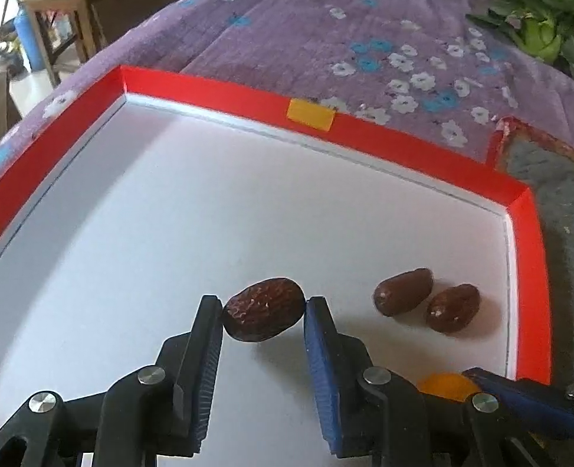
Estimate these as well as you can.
| depth reading for the red-rimmed cardboard tray at [526, 284] (m) | 0.151 |
| the wrinkled dark-brown date at [263, 318] camera range (m) | 0.113 |
| sensor-to-spot at pixel [12, 195] distance (m) | 0.140 |
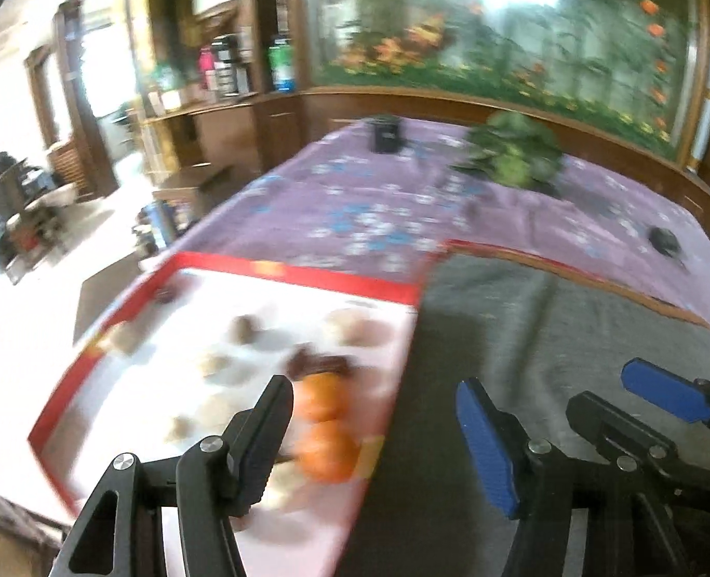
| depth reading for the red tray at [325, 277] (m) | 0.260 |
| the spot at pixel [296, 149] camera range (m) | 1.459 |
| sensor-to-spot at pixel [289, 565] distance (m) | 0.118 |
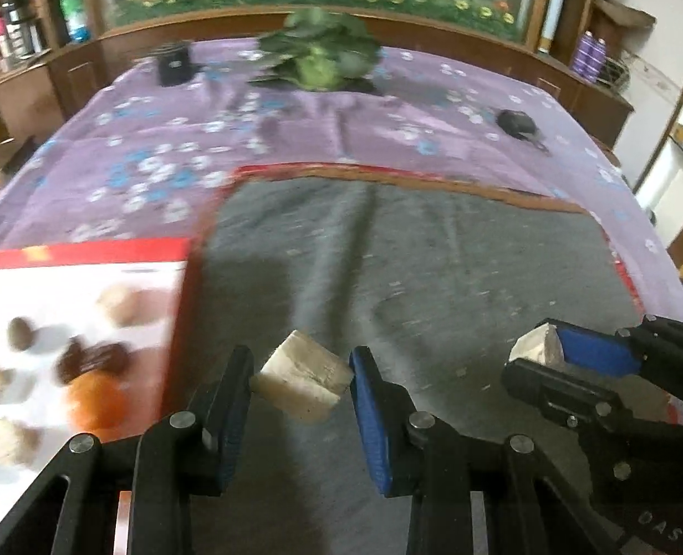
| depth reading for the pale cube at [302, 384] (m) | 0.099 |
| the spot at pixel [553, 159] camera range (m) | 0.373 |
| sensor-to-spot at pixel [385, 123] distance (m) | 0.350 |
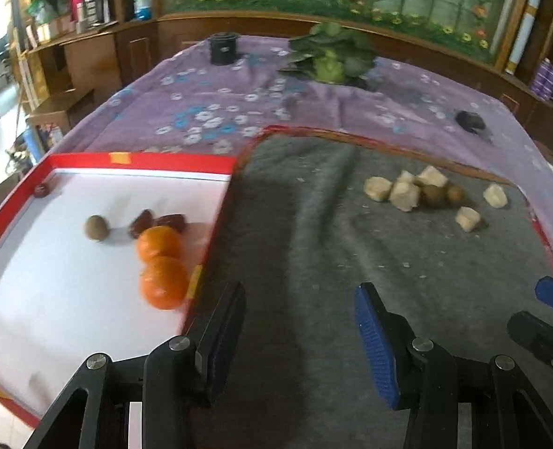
| depth reading for the desk at [420, 102] (m) | 0.467 |
| the spot at pixel [439, 91] camera range (m) | 0.533 |
| sensor-to-spot at pixel [274, 63] distance (m) | 0.523 |
